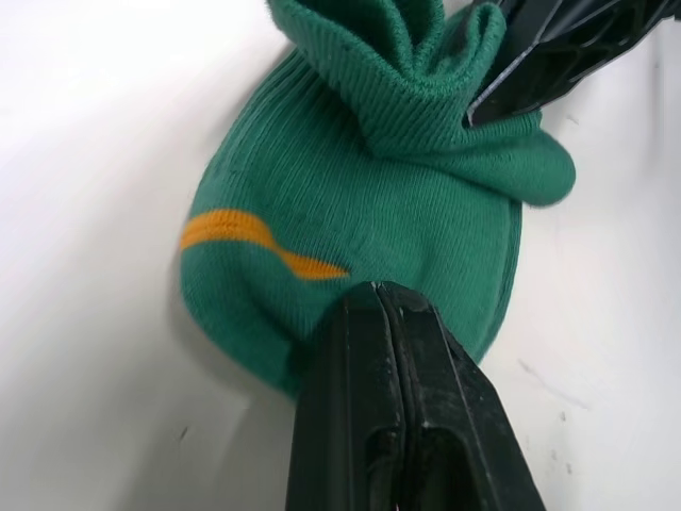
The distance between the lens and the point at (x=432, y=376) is 6.2 cm.
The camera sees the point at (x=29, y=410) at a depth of 8.4 cm.
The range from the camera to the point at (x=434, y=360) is 6.5 cm.
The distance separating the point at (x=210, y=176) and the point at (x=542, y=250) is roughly 9.8 cm.
